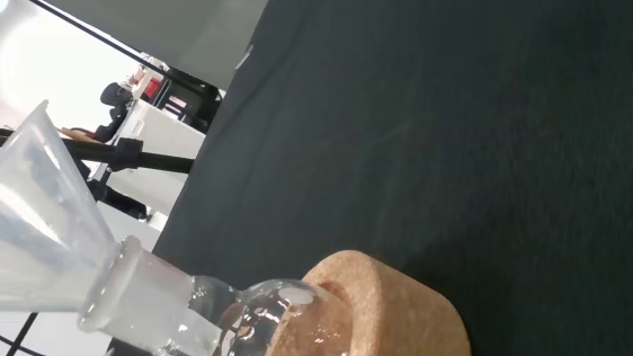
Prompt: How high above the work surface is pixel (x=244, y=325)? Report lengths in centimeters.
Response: 5.1

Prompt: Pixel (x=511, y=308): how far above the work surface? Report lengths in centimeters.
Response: 0.0

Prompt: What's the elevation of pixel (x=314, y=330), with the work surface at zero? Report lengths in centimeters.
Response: 3.5

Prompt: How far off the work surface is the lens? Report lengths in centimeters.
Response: 11.0

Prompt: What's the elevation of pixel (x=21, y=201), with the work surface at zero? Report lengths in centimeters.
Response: 11.7

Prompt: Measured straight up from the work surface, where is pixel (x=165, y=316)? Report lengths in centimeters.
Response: 7.2

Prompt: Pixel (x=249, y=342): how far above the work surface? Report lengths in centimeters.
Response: 4.8

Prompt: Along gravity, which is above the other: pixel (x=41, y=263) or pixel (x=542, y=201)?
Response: pixel (x=41, y=263)

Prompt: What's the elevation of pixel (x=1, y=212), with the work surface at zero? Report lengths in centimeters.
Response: 11.9

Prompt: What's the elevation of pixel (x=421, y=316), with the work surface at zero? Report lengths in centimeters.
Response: 1.6

